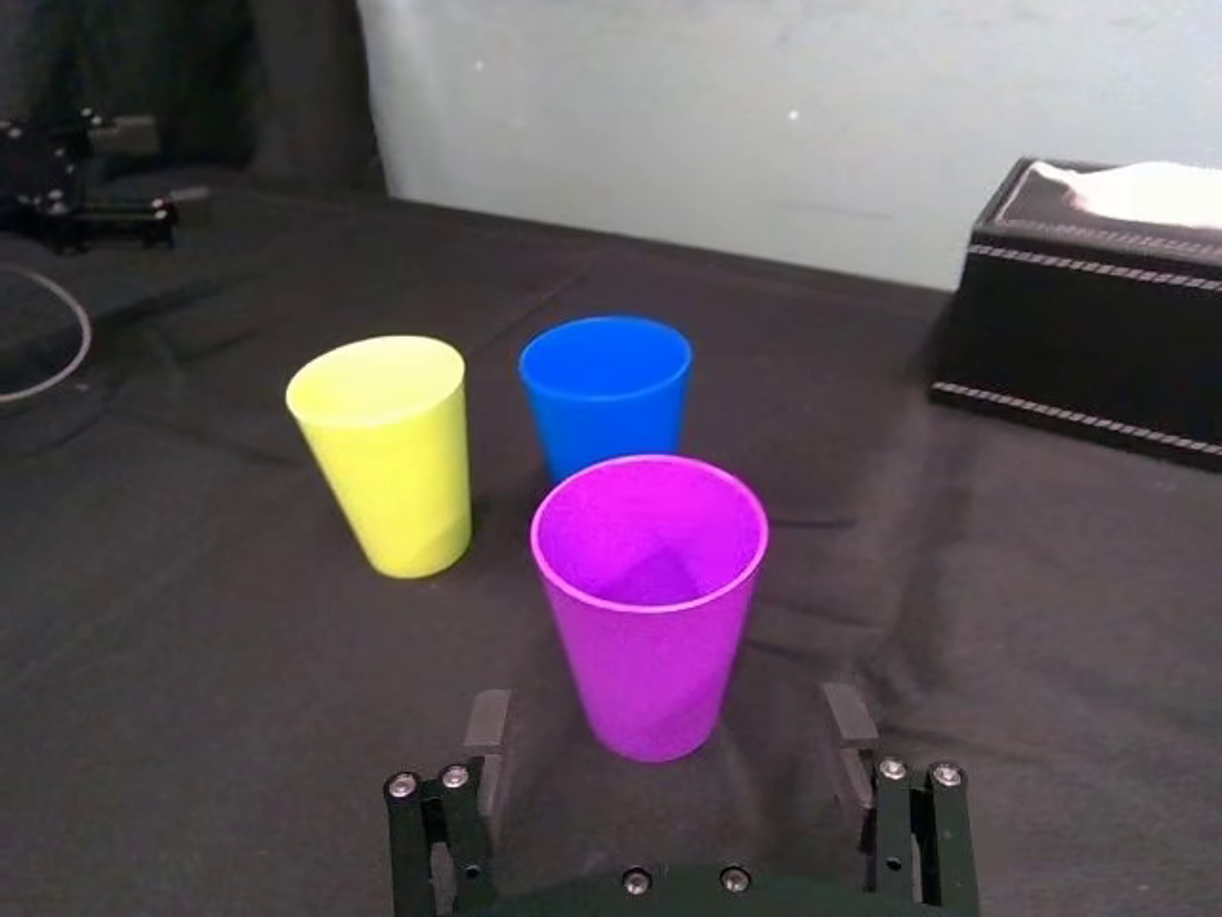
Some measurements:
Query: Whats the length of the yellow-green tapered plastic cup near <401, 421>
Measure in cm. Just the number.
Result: 9.4
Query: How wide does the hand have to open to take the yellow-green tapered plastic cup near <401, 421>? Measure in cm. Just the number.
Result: 5.3
